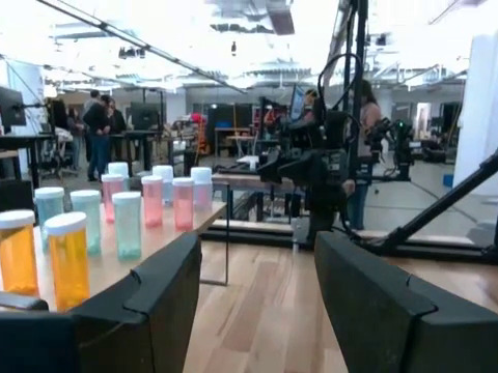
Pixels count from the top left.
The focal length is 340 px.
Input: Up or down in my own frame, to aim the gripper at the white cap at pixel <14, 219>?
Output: Go down.
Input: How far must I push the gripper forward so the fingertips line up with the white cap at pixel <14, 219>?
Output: The white cap at pixel <14, 219>: 118 millimeters.
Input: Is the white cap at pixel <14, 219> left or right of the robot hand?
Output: The white cap at pixel <14, 219>? left.
